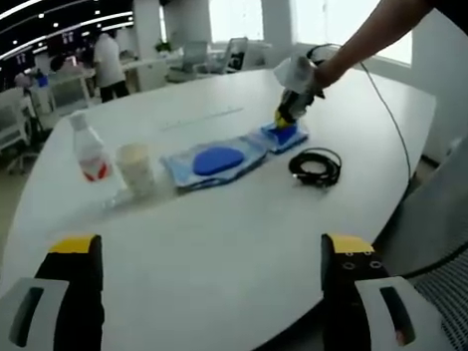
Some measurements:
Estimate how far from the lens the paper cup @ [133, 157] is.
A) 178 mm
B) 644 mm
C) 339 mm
C
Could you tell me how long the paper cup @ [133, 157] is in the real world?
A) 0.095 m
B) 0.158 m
A
